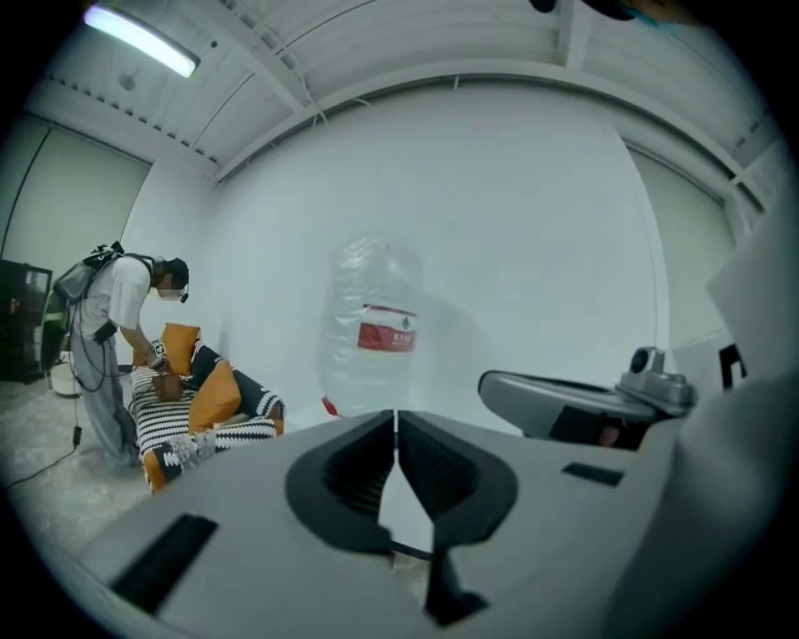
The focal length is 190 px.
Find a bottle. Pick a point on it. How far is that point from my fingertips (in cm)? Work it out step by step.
Where the fingertips would meet: at (412, 406), depth ≈ 11.0 cm
Bottle: at (370, 316), depth ≈ 41.1 cm
Ahead = object depth - fingertip depth = 41.1 - 11.0 = 30.1 cm
Right of the fingertips ≈ -7.2 cm
Down from the fingertips ≈ -6.1 cm
Straight-line distance = √(ahead² + right² + down²) = √(30.1² + (-7.2)² + (-6.1)²) = 31.5 cm
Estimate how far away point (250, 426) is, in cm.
65.1
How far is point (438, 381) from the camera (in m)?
0.618
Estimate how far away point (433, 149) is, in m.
0.722
